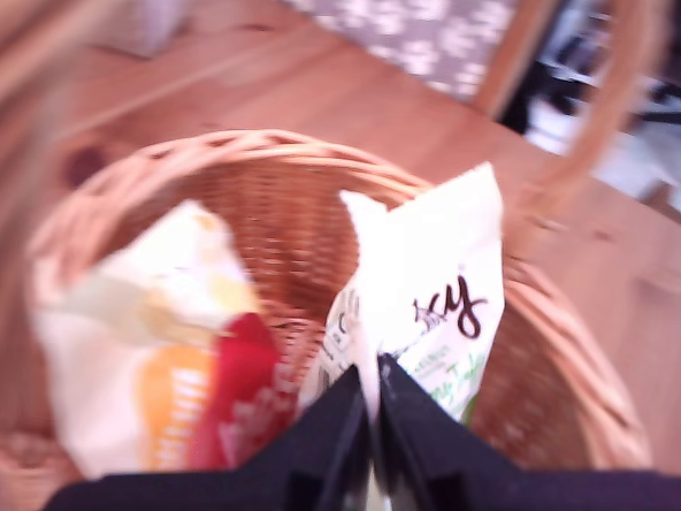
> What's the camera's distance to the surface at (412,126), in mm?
457 mm.
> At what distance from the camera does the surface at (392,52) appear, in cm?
54.2 cm.
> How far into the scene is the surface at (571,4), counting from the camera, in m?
0.444 m.
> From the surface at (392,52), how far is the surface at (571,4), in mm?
174 mm.
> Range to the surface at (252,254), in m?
0.297 m.
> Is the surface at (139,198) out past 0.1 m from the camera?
Yes.
